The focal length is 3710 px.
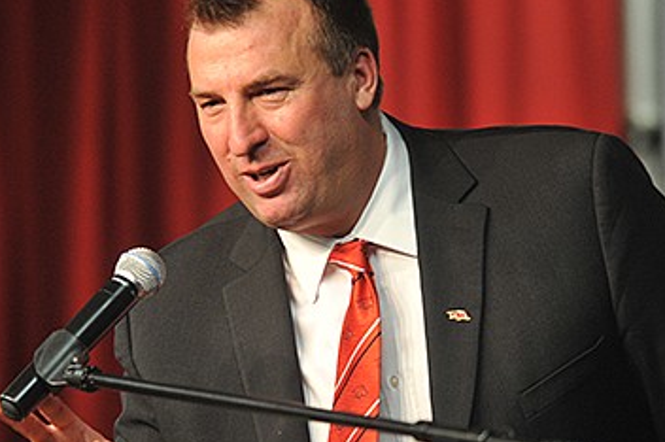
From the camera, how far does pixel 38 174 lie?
1083 cm

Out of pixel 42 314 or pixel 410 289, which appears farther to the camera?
pixel 42 314

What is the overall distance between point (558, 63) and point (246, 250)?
400cm

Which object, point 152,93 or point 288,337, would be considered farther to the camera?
point 152,93

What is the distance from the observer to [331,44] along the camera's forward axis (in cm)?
551

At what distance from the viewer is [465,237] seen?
540 cm

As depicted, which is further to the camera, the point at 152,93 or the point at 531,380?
the point at 152,93

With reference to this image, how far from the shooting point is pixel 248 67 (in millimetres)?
5294

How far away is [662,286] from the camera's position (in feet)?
17.0

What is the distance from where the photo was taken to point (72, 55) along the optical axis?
425 inches

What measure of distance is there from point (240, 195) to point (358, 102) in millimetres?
345

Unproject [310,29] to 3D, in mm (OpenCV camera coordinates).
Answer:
(-32, -282, 5471)

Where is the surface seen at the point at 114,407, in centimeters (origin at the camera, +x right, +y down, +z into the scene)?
(-60, 51, 1026)

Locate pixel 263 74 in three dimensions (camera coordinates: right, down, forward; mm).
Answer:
(-99, -210, 5317)

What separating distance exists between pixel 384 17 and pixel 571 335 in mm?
4914

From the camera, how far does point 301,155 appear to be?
17.6 ft

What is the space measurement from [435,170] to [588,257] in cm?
45

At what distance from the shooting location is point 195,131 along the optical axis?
10513 millimetres

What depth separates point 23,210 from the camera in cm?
1086

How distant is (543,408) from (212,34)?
0.73 meters

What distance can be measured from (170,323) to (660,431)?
0.90 metres
